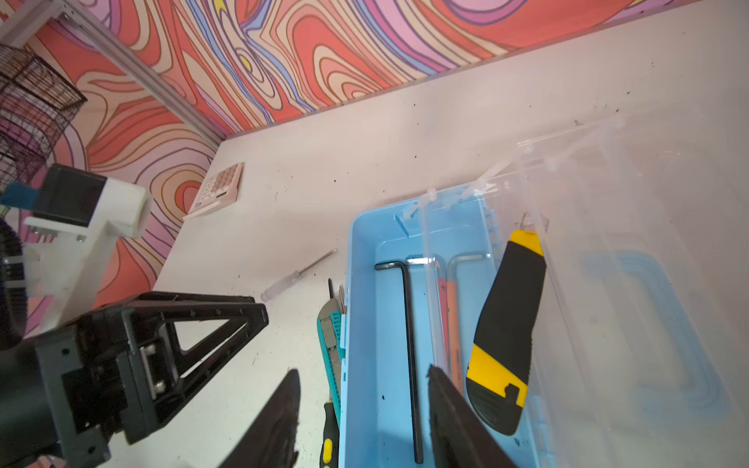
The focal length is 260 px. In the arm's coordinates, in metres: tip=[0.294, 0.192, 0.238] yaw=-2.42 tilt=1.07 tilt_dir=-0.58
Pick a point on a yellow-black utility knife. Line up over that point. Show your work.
Yellow-black utility knife: at (497, 373)
Where the gripper would land: (454, 393)
Offset right in the image ≈ 0.046 m
Offset up in the image ≈ 0.010 m
Image right, in the arm's axes = (cos(yaw), sin(yaw)) = (cos(-2.42), sin(-2.42)) = (-0.751, -0.661)
Image up, in the arm's axes = (-sin(yaw), cos(yaw)) = (0.661, -0.751)
Move = offset right × image right + offset up × image up = 0.046 × (-0.751, -0.661) + 0.010 × (0.661, -0.751) = (-0.028, -0.038) m
New position = tip + move = (0.294, 0.192) + (-0.028, -0.038) = (0.266, 0.154) m
Distance to move = √((-0.028)² + (-0.038)²) = 0.047 m
Lined up already (within 0.02 m)? 0.047 ≥ 0.02, so no
